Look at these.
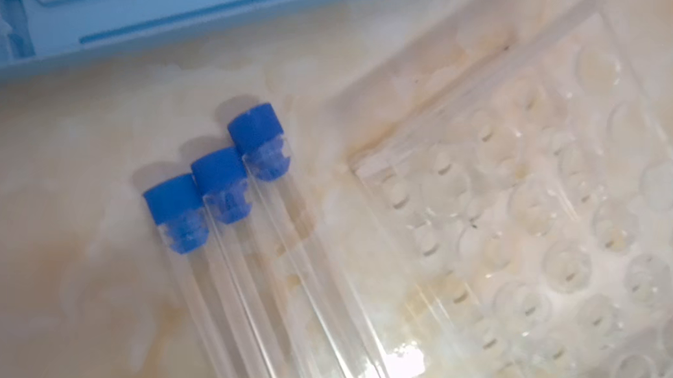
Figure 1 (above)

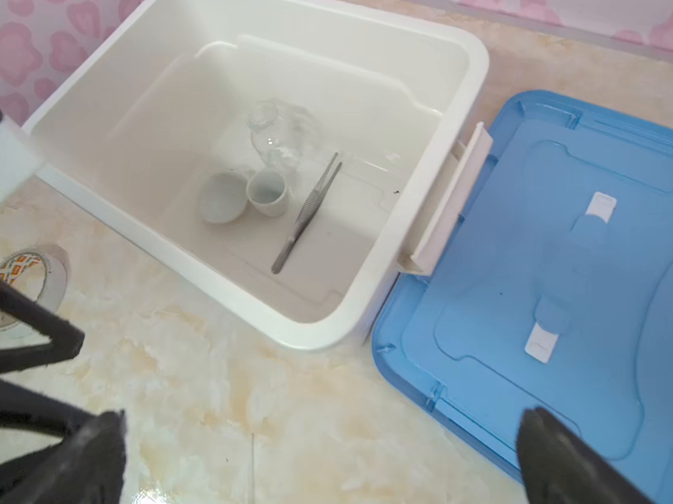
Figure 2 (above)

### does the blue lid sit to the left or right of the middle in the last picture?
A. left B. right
B. right

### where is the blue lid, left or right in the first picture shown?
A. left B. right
A. left

